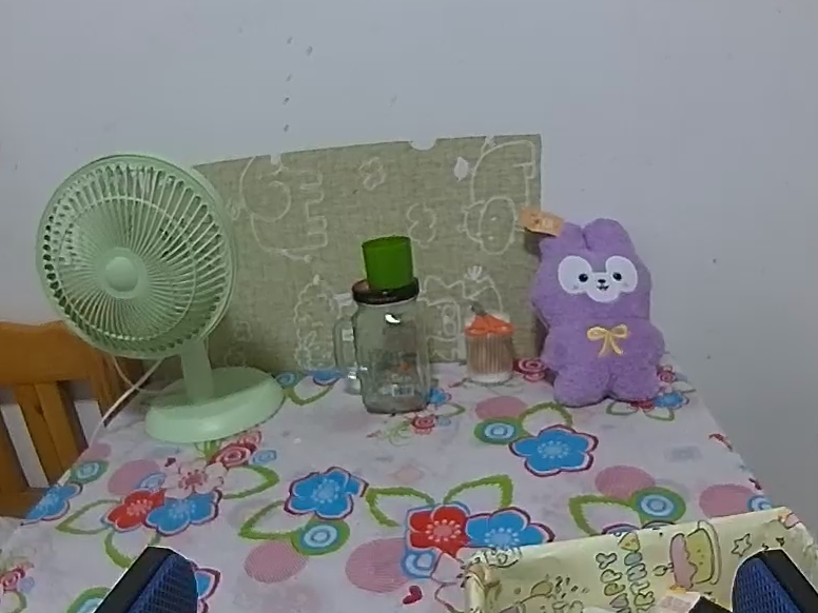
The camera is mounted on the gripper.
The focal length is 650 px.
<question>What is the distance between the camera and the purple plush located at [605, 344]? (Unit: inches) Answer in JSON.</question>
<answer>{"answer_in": 26.8}</answer>
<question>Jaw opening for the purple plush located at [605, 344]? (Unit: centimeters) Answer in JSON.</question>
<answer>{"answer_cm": 12.0}</answer>
